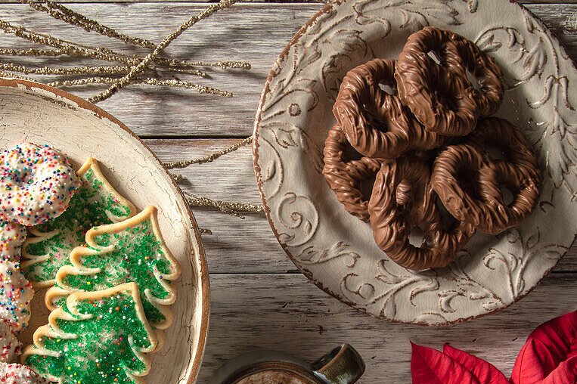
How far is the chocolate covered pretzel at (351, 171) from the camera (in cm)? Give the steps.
Edge pixels: (337, 124), (369, 222)
Real size ≈ 6.1 cm
Apparent size = sqrt((369 - 337)^2 + (222 - 124)^2) = 103 px
Focal length ≈ 1270 px
Depth = focal length * real size / apparent size = 1270 * 6.1 / 103 = 75.2 cm
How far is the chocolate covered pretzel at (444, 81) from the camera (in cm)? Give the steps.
Edge pixels: (448, 31), (448, 136)
Real size ≈ 6.1 cm
Apparent size = 136 - 31 = 105 px
Depth = focal length * real size / apparent size = 1270 * 6.1 / 105 = 73.8 cm
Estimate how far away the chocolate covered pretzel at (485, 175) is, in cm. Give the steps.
Edge pixels: (447, 209), (527, 142)
Real size ≈ 6.1 cm
Apparent size = sqrt((527 - 447)^2 + (209 - 142)^2) = 104 px
Depth = focal length * real size / apparent size = 1270 * 6.1 / 104 = 74.5 cm
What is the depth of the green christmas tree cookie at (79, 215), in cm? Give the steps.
Edge pixels: (21, 265), (112, 186)
Real size ≈ 7.1 cm
Apparent size = sqrt((112 - 21)^2 + (265 - 186)^2) = 121 px
Depth = focal length * real size / apparent size = 1270 * 7.1 / 121 = 74.5 cm
